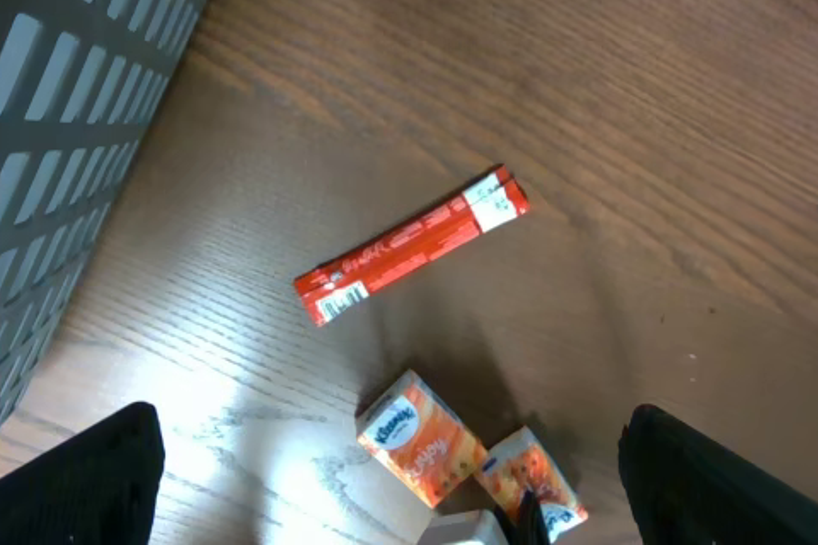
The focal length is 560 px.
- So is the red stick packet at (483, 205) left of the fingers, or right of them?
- Right
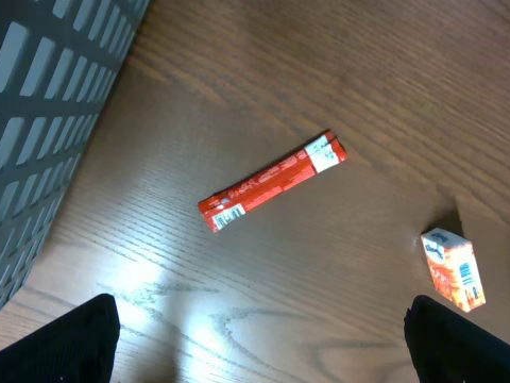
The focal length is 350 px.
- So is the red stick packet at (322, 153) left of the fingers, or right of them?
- Right
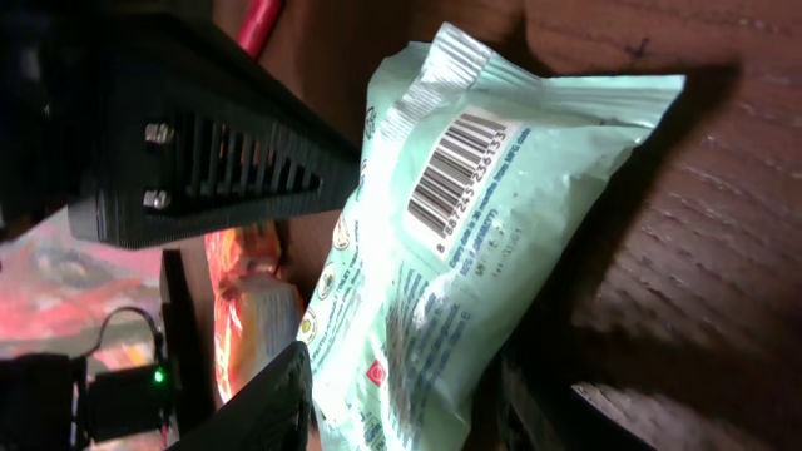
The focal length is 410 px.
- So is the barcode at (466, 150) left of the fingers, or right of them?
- Right
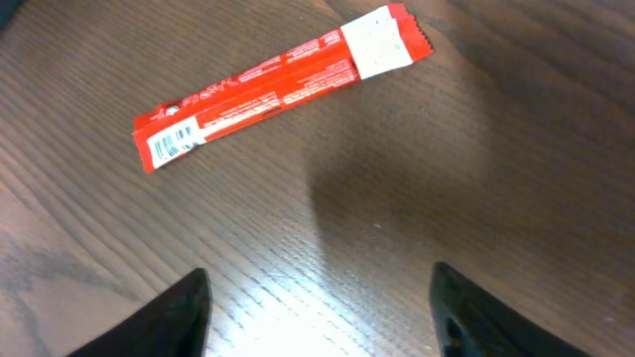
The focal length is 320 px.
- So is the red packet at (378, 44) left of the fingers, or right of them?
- Right
